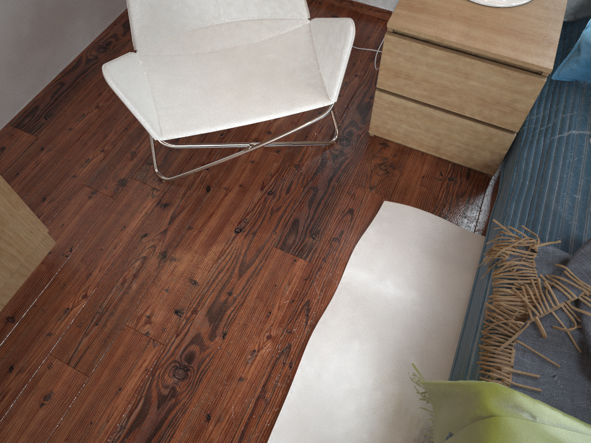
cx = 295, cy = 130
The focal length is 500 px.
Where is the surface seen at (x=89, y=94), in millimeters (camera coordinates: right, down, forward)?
(-777, -133, 1902)

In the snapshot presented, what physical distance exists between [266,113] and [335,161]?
39 cm

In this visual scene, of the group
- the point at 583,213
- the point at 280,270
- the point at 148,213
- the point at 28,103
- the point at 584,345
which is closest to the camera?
the point at 584,345

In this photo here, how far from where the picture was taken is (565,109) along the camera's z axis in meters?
1.47

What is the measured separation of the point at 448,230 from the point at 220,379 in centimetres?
77

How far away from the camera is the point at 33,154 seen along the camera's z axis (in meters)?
1.74

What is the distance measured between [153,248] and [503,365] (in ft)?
3.24

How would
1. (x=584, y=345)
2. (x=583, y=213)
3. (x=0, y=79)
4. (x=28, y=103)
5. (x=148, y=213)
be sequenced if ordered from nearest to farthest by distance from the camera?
(x=584, y=345) → (x=583, y=213) → (x=148, y=213) → (x=0, y=79) → (x=28, y=103)

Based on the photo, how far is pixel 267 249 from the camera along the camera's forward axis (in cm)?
151

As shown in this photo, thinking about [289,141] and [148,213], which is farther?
[289,141]

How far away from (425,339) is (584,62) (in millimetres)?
906

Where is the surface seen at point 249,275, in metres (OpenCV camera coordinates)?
(-0.13, 0.42, 1.46)

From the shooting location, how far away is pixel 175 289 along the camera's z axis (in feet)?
4.72

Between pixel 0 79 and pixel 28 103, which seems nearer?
pixel 0 79

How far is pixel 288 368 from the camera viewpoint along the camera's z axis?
131 cm

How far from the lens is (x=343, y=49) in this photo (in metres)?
1.41

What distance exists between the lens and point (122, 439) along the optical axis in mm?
1213

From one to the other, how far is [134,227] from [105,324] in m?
0.29

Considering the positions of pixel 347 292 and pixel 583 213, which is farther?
pixel 347 292

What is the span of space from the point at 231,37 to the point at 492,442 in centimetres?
130

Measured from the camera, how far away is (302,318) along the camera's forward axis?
1.38m

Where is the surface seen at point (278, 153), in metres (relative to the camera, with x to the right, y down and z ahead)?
(-0.06, 0.08, 1.73)

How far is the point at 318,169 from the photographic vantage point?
168 cm
